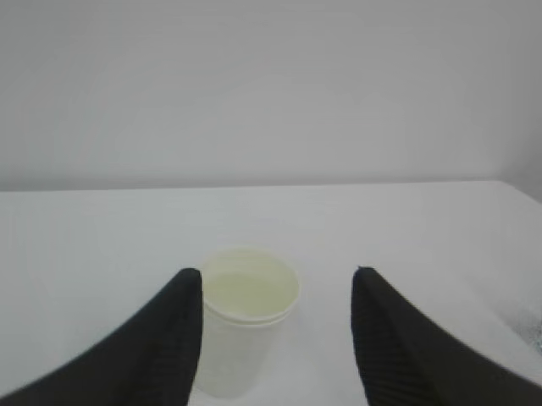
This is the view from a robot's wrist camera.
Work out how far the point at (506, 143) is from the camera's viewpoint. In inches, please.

30.6in.

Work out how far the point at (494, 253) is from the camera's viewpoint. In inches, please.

23.7in.

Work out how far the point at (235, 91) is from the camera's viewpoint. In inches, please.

19.7in.

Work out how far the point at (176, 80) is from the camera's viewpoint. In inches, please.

18.3in.

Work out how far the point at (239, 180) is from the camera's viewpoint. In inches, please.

22.9in.

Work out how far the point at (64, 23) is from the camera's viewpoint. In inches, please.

15.3in.

